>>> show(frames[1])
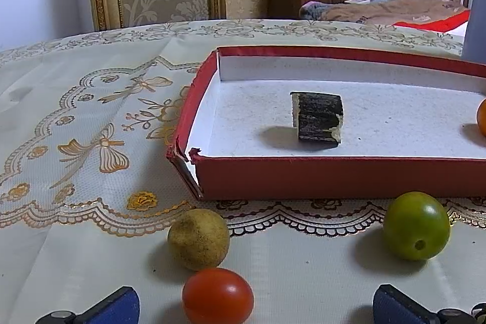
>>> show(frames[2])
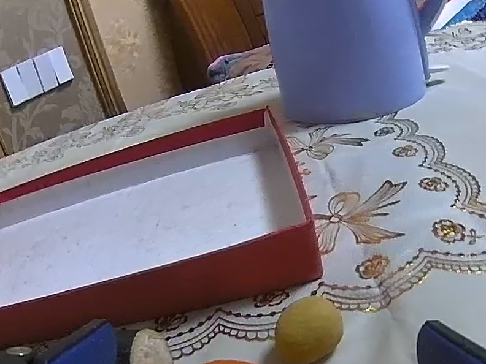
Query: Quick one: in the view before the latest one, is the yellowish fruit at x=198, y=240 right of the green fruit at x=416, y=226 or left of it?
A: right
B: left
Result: B: left
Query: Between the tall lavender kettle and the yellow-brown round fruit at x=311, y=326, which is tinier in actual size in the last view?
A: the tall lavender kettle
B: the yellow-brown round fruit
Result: B: the yellow-brown round fruit
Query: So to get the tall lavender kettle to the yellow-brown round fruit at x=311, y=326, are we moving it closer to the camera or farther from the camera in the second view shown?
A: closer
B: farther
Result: A: closer
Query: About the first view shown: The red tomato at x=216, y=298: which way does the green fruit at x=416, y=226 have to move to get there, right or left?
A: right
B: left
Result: B: left
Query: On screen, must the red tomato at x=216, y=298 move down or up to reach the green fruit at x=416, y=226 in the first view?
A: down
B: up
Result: B: up
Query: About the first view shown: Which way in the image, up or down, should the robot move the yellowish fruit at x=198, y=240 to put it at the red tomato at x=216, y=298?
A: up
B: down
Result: B: down
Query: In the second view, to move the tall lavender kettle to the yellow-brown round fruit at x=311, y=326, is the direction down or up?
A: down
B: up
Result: A: down
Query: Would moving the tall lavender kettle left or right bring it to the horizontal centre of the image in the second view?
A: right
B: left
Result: B: left
